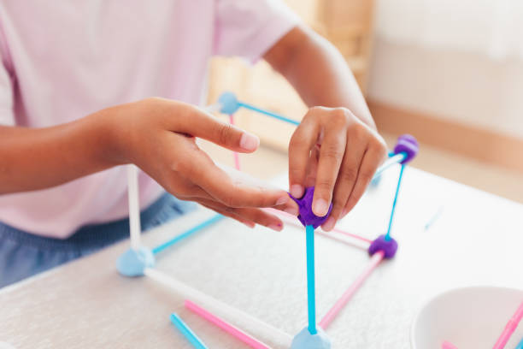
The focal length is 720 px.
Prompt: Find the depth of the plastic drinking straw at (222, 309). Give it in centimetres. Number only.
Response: 43.9

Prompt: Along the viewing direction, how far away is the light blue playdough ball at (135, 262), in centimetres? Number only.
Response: 47.6

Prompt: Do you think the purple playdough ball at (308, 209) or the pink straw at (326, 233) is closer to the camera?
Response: purple playdough ball

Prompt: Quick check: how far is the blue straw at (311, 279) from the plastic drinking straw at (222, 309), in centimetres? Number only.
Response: 7.5

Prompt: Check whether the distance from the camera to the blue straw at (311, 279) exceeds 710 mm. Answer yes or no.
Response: No.

